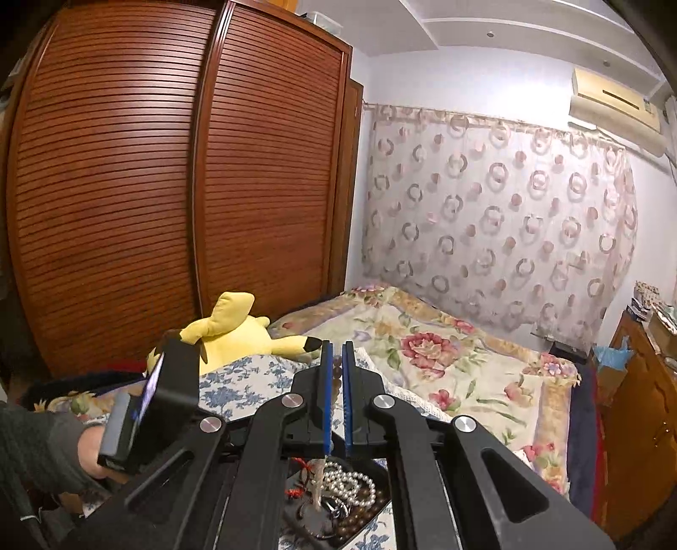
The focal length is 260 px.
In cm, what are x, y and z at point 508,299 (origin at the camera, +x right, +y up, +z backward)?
(129.5, -10.8, -166.5)

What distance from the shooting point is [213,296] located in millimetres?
914

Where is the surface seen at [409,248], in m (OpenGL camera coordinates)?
(0.601, 0.307, -2.101)

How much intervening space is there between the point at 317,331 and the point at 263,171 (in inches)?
26.65

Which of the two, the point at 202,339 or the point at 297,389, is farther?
the point at 202,339

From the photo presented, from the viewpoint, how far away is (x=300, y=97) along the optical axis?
0.908m

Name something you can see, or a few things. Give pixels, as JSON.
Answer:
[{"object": "grey knit sleeve", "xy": [32, 449]}]

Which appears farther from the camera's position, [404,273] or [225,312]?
[404,273]

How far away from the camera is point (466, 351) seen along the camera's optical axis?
1.049 metres

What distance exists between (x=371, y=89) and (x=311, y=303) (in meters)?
2.023

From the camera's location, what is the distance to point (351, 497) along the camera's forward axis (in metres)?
0.243

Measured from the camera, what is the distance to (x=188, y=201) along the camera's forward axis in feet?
2.508

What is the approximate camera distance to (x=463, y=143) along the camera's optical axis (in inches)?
62.25

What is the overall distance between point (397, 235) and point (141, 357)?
199.4 centimetres

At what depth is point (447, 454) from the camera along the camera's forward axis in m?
0.059

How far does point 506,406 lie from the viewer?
72.8cm

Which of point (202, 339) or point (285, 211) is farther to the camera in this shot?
point (285, 211)

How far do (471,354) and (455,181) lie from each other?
1323 mm
